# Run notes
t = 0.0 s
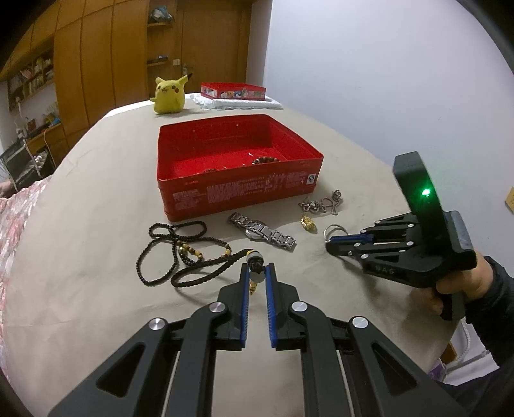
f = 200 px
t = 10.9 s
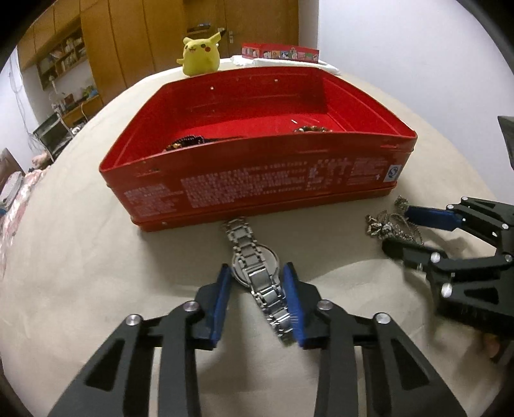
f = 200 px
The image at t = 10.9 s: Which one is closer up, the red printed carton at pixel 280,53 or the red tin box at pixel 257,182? the red tin box
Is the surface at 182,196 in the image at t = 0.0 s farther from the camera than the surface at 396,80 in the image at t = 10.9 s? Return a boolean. false
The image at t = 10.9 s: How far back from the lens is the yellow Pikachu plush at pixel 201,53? about 42.5 cm
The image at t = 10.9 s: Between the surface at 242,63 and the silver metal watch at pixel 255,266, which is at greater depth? the surface at 242,63
